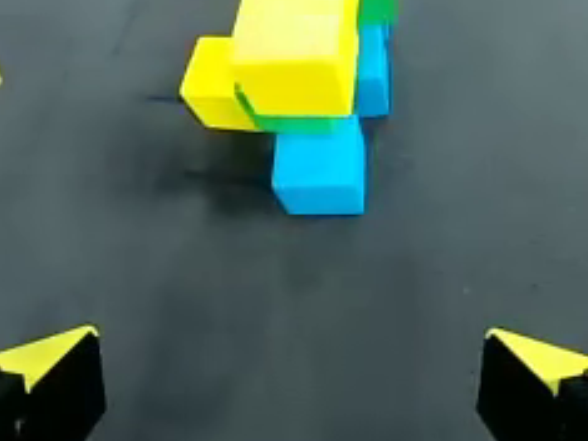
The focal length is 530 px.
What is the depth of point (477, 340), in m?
0.174
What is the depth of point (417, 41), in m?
0.237
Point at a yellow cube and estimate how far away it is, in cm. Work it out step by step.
Position in the image: (205, 85)
Endpoints: (198, 41), (224, 127)
Span in the image = sqrt((224 - 198)^2 + (127 - 41)^2) = 90 px
True span ≈ 4.0 cm
Depth = focal length * true span / span in the image = 530 * 4.0 / 90 = 23.6 cm
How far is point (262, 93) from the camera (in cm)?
15.0
